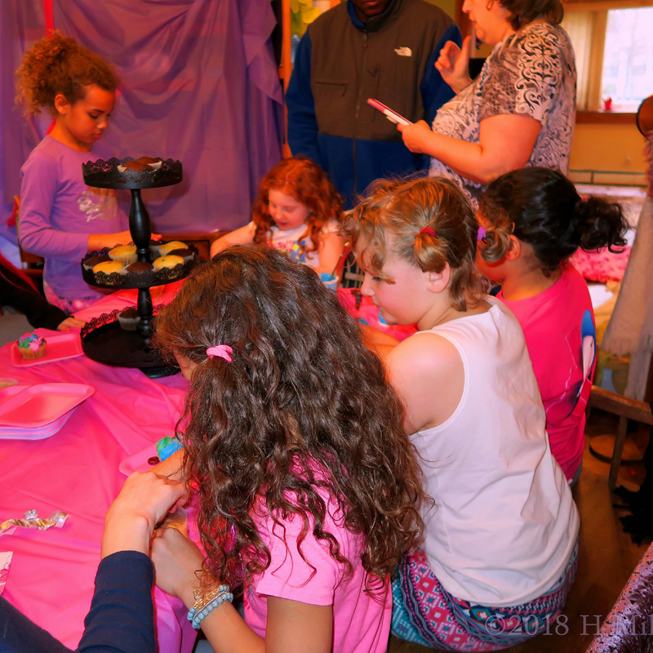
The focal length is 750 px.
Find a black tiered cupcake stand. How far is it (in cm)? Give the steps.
Location: (140, 229)
Endpoints: (126, 366), (131, 158)
Apparent size = sqrt((131 - 126)^2 + (366 - 158)^2) = 208 px
Physical size ≈ 34.7 cm
Distance from the camera = focal length * physical size / apparent size = 750 * 34.7 / 208 = 125.1 cm
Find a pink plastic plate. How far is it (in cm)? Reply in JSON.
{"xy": [38, 404], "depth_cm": 111.9}
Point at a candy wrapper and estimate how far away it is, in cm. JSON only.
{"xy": [11, 526], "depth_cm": 86.7}
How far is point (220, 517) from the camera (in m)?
0.75
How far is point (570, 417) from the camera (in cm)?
126.1
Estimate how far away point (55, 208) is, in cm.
177.5
